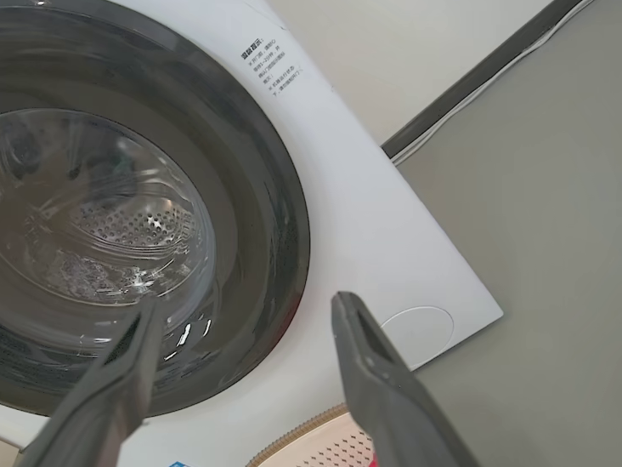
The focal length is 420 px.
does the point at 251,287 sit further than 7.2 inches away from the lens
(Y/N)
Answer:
Y
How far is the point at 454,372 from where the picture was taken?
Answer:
Depth: 57 centimetres.
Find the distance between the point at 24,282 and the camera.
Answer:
The camera is 44 centimetres from the point at 24,282.
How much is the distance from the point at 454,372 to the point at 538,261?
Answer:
It's about 19 centimetres.
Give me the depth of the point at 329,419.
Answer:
Roughly 48 centimetres from the viewpoint.
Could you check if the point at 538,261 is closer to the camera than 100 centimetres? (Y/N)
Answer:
Y
